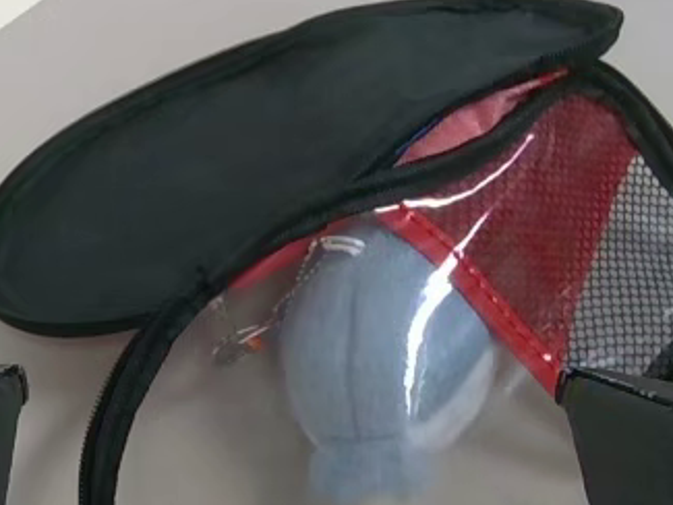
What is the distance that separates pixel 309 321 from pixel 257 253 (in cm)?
2.1

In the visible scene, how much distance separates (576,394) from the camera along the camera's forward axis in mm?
106

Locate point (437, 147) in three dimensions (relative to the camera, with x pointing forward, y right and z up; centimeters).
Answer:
(22.6, 2.6, 2.7)

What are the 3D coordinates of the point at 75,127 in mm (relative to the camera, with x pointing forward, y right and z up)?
(315, -102, 49)

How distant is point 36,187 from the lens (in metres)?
0.30

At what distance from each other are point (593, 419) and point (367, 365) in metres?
0.10

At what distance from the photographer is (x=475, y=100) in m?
0.23

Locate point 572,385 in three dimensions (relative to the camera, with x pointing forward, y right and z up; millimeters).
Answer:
(106, 29, -17)

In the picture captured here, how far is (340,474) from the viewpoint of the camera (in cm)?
19.6

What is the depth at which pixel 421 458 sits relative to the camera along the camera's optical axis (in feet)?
0.65

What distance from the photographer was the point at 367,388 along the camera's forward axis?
7.62 inches

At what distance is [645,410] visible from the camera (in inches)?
3.47

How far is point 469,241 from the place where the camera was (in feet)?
0.70

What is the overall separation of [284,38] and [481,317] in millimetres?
180

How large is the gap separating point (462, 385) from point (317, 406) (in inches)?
1.38

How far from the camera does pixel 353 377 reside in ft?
0.64
